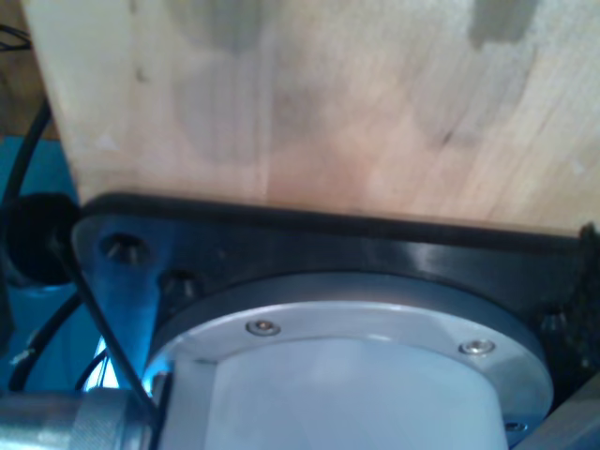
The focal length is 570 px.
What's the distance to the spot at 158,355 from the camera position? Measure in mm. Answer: 155 millimeters or so.
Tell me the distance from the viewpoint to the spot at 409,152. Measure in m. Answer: 0.116 meters or so.
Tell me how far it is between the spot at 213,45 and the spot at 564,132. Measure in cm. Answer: Around 6.8 centimeters.
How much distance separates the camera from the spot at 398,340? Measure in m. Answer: 0.144 meters from the camera.
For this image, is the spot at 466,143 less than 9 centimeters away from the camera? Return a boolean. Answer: False
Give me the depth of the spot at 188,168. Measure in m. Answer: The camera is 0.123 meters from the spot at 188,168.
